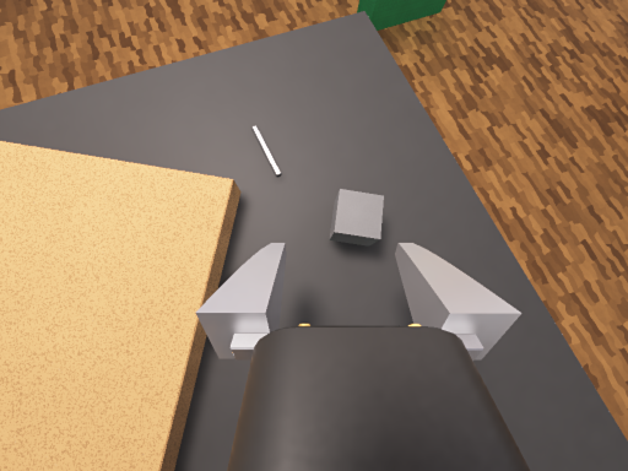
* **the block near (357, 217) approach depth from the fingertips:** 4 centimeters
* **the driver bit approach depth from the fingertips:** 10 centimeters
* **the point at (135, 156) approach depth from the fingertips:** 9 centimeters
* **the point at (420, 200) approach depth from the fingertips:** 8 centimeters
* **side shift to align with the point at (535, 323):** right by 16 centimeters
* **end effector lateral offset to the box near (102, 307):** left by 14 centimeters
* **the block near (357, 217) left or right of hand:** right
